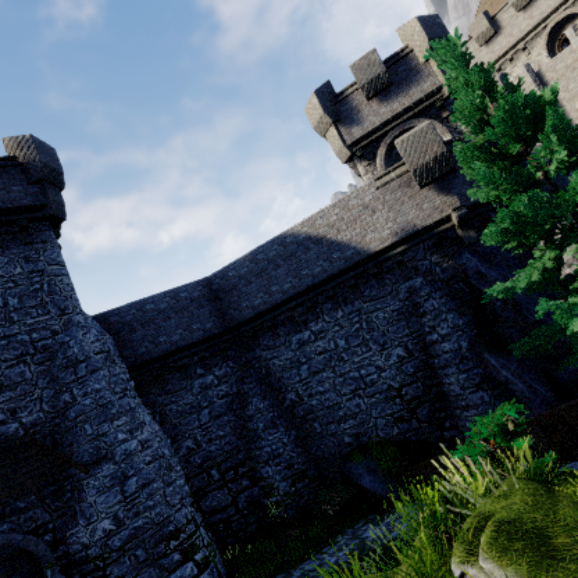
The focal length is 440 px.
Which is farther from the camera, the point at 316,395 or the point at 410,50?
the point at 410,50

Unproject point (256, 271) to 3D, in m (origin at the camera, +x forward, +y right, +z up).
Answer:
(19.03, -1.44, 0.72)

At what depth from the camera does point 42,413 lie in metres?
13.9

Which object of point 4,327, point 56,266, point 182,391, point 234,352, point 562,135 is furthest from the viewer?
point 234,352

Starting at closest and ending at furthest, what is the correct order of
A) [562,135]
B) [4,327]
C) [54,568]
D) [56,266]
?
[562,135]
[54,568]
[4,327]
[56,266]

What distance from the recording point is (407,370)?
17198 millimetres

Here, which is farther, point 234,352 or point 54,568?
point 234,352

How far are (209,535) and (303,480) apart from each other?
4.26 m

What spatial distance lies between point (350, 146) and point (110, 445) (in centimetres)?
1669

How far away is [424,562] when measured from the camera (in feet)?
16.0

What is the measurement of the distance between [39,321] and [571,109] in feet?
105

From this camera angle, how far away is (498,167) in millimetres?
11312

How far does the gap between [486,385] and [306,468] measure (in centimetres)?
765

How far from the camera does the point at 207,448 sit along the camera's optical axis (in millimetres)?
18188

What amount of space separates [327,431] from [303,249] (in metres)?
7.58

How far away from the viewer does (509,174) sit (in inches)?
487

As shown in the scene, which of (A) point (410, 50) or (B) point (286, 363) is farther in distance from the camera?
(A) point (410, 50)

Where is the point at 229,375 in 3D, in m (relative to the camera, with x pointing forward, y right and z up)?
(19.38, -2.63, -3.84)

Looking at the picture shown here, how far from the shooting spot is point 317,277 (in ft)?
59.1

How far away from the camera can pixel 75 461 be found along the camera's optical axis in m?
13.0

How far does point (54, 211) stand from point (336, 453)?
47.7 ft

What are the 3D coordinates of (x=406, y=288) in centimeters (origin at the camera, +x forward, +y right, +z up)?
(1719, 443, 0)

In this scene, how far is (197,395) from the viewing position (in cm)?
1870
